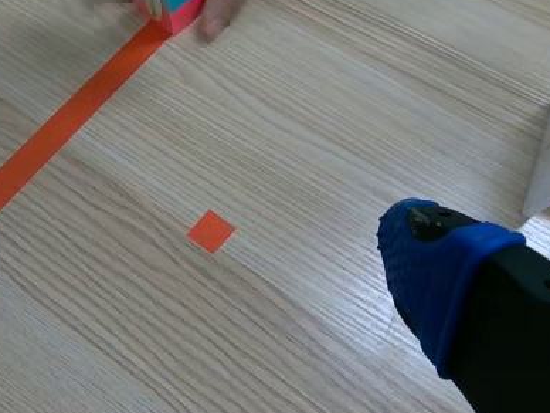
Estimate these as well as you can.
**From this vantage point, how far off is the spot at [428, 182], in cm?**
Roughly 33.1 cm.

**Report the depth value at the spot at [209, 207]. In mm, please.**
Roughly 316 mm.

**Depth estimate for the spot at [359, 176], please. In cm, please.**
Roughly 33.0 cm.

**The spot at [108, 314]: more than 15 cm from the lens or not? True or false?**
True.

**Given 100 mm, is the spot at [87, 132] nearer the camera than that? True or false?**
False.

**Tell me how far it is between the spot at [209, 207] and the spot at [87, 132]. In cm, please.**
Roughly 9.1 cm.

